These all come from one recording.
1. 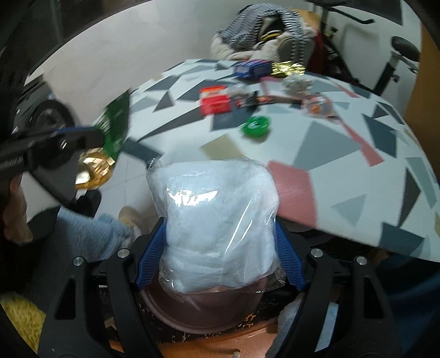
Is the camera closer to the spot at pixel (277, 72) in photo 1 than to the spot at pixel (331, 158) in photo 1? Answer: no
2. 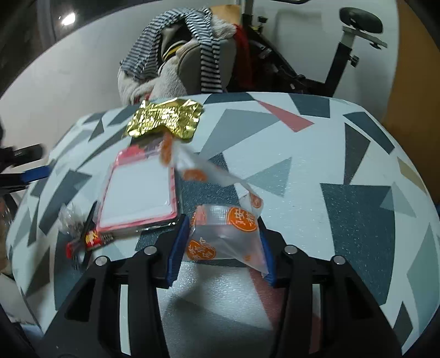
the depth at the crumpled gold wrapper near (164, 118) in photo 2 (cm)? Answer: 25.9
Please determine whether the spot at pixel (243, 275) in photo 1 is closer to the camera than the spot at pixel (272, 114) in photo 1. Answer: yes
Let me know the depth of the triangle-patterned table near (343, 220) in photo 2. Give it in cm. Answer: 13.1
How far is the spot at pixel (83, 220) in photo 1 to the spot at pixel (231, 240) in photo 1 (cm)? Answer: 44.0
